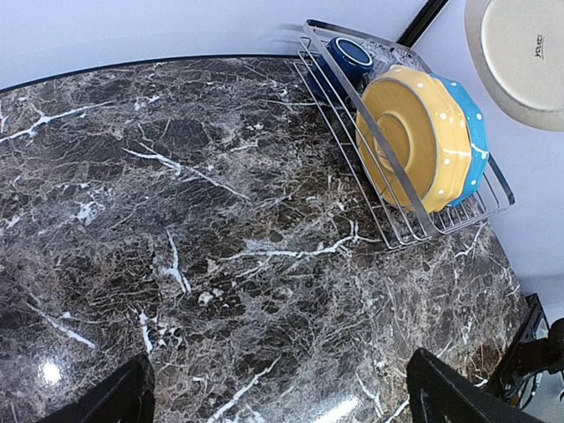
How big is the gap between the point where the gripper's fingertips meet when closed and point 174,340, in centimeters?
20.9

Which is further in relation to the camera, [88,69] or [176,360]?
[88,69]

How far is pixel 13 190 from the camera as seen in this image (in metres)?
0.26

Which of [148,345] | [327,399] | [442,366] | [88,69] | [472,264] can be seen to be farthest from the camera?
[472,264]

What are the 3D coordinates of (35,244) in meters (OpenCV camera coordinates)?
(-0.251, 0.034, 0.248)

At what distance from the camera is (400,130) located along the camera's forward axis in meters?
0.34

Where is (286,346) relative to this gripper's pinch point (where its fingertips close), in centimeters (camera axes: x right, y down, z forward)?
(1.0, 8.8, 20.6)

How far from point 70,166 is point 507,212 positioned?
0.85 meters

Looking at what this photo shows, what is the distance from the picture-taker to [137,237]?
0.971ft

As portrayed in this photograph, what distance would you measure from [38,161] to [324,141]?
41.0cm

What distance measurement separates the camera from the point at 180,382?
0.25 meters

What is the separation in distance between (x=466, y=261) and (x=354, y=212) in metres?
0.26

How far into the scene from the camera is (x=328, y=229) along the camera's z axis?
38.8cm

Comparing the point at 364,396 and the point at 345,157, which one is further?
the point at 345,157

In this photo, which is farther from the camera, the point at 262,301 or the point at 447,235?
the point at 447,235

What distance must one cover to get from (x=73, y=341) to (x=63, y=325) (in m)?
0.02

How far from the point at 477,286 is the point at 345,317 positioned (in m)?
0.30

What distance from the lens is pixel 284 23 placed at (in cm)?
50.1

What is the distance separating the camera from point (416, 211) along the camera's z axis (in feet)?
1.02

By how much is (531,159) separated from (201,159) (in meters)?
0.68

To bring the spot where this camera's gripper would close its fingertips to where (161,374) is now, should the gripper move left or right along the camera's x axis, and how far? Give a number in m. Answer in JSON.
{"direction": "left", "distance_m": 0.109}

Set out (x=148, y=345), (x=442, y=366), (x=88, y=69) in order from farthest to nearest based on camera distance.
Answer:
(x=88, y=69), (x=148, y=345), (x=442, y=366)

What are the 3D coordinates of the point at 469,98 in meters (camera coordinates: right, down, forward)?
(0.245, -0.143, 0.308)

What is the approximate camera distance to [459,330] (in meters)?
0.39

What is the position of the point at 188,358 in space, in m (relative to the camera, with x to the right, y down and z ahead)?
(-0.083, 0.140, 0.260)

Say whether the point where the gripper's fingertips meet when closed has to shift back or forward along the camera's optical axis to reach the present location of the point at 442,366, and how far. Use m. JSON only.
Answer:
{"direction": "back", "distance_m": 0.018}

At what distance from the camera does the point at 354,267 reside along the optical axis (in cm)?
37.5
